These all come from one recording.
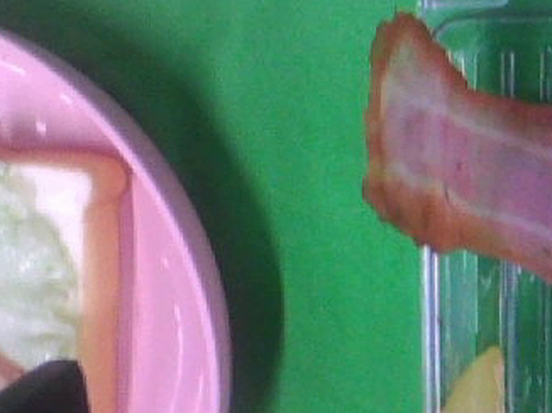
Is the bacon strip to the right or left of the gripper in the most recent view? right
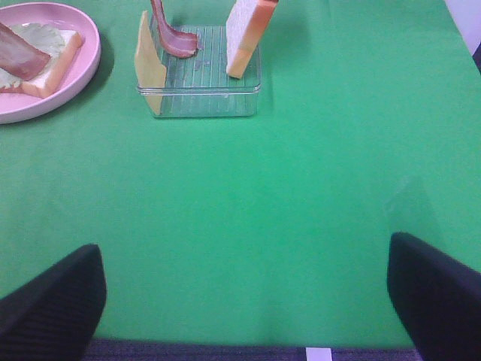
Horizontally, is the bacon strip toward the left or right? left
